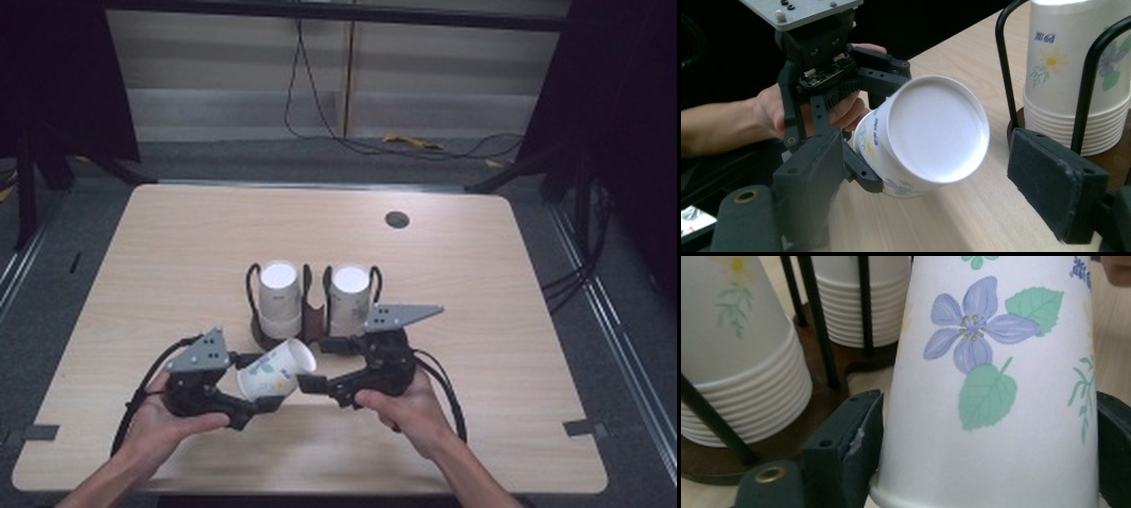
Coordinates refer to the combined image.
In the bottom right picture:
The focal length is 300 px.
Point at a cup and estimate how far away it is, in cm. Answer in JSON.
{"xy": [981, 383], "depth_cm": 5.8}
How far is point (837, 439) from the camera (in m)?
0.065
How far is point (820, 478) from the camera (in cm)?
6.3
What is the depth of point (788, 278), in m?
0.208
